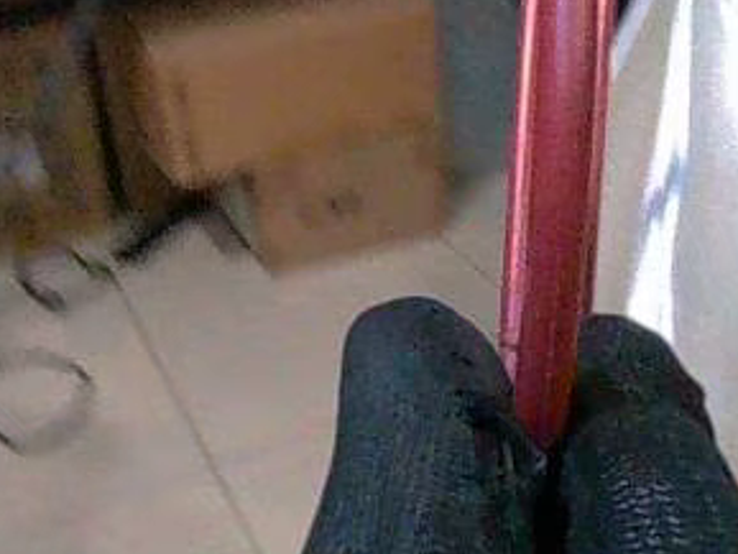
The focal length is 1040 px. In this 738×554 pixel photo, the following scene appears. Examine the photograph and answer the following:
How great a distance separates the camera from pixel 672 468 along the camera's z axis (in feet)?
0.224

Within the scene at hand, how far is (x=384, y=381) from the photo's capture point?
0.255 feet

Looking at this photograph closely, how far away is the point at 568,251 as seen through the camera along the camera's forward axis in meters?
0.076

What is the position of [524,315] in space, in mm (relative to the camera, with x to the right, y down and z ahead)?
(12, 3, 79)

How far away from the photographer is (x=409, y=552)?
6.2cm

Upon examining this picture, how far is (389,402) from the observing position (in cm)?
7.5

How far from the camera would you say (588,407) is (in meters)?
0.078

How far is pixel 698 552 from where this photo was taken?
6.2 cm

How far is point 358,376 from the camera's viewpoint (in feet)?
0.264

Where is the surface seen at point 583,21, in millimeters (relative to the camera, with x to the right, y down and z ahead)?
(15, -18, 74)

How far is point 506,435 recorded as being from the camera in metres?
0.073
